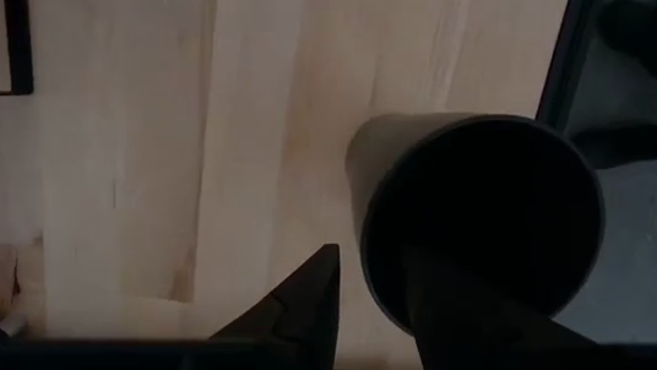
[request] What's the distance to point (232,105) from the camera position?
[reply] Approximately 9.4in.
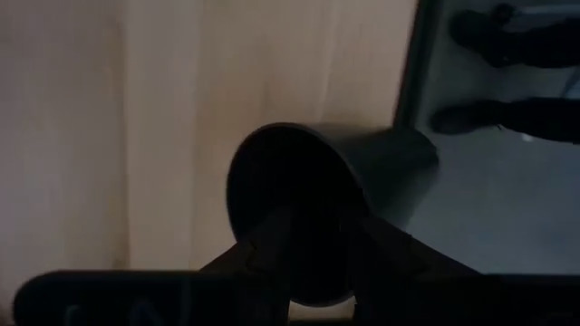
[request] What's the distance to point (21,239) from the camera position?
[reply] Approximately 8.5in.
